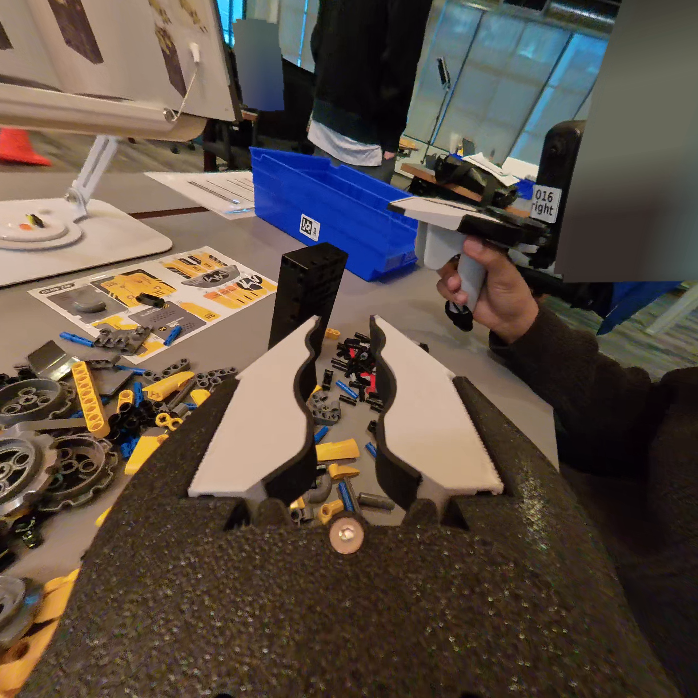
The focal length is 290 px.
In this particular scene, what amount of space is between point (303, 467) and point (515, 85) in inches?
282.47

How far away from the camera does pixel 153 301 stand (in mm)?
277

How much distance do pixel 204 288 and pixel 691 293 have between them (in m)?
4.131

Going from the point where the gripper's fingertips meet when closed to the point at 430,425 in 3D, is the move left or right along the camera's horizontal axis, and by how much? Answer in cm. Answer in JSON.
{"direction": "right", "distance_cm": 2.2}

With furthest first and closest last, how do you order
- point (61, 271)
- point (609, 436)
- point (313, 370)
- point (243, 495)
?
point (609, 436) → point (61, 271) → point (313, 370) → point (243, 495)

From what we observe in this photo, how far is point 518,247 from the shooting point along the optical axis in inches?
10.98

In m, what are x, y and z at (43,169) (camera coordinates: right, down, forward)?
(-2.072, -1.218, 1.988)

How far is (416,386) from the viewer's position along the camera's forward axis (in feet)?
0.300

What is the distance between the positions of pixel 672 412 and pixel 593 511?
11.9 cm

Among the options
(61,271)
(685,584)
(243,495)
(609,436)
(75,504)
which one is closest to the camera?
(243,495)

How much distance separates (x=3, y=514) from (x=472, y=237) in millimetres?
350

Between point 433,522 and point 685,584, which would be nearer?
point 433,522

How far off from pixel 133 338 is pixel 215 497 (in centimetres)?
23.4

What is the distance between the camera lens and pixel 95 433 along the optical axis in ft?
0.542

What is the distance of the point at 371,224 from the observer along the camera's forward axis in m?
0.400

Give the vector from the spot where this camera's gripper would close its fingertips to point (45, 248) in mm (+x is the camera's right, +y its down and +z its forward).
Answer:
(-303, -86, 140)

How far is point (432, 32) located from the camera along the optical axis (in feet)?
16.187

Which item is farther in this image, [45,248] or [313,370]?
[45,248]

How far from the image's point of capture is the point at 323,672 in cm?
3.8

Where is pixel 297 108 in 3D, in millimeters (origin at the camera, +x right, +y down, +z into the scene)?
(-325, -1519, 1849)

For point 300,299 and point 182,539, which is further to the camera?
point 300,299

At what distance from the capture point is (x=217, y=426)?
7.8 centimetres

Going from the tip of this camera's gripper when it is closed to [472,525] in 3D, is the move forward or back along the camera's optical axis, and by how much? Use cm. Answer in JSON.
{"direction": "back", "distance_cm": 9.6}

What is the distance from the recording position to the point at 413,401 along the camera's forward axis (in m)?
0.086

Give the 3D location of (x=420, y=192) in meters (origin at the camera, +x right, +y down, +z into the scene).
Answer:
(0.425, -0.926, 1.732)

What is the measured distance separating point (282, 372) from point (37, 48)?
0.303m

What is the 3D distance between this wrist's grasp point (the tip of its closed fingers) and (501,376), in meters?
0.285
